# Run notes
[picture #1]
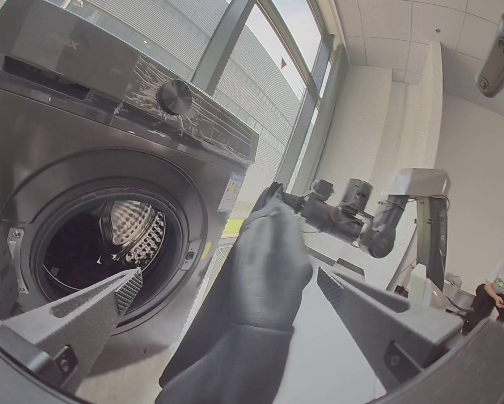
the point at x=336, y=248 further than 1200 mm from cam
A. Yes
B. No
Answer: A
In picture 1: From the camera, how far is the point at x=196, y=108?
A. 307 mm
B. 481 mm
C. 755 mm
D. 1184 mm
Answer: A
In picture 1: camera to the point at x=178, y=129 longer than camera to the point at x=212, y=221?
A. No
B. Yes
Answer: A
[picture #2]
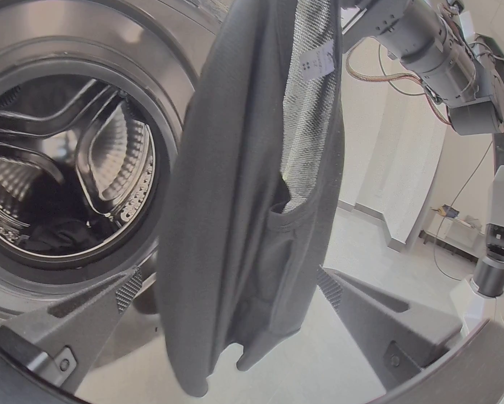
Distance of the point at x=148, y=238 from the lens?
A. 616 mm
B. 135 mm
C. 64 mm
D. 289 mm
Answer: D
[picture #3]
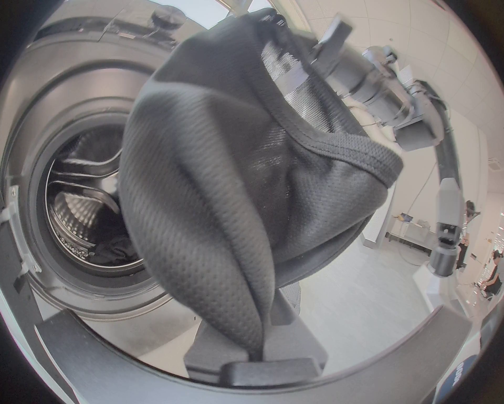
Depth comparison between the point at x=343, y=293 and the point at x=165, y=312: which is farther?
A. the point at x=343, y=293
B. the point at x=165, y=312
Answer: A
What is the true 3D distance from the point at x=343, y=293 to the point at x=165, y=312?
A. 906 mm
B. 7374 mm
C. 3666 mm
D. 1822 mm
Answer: A
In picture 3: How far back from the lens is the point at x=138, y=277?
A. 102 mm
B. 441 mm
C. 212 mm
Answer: C
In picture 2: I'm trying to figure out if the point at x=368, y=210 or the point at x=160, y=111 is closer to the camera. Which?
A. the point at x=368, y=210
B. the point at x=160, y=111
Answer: B
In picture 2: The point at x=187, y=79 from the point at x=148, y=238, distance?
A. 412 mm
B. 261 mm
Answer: B
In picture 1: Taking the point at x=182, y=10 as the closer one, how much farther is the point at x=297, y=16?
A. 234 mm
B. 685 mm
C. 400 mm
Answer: B
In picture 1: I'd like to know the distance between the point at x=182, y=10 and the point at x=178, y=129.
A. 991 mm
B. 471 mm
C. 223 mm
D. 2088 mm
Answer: A
